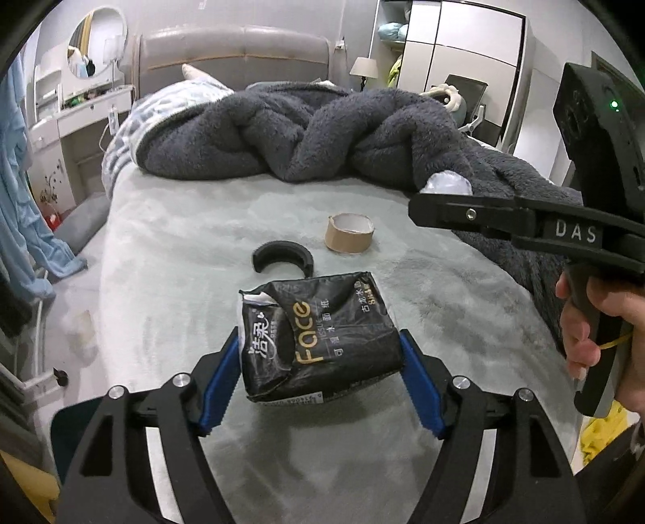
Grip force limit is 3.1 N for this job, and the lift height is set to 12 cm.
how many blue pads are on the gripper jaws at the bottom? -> Two
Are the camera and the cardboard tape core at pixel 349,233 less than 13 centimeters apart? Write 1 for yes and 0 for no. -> 0
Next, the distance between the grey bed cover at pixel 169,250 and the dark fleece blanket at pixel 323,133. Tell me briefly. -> Just about 25.3 centimeters.
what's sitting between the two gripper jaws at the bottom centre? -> It's a black soft plastic pack with gold and white lettering, probably tissues.
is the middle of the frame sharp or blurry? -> Fairly sharp
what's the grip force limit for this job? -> The grip force limit is 3.1 N.
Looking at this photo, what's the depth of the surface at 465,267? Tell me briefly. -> Depth: 24.2 centimeters.
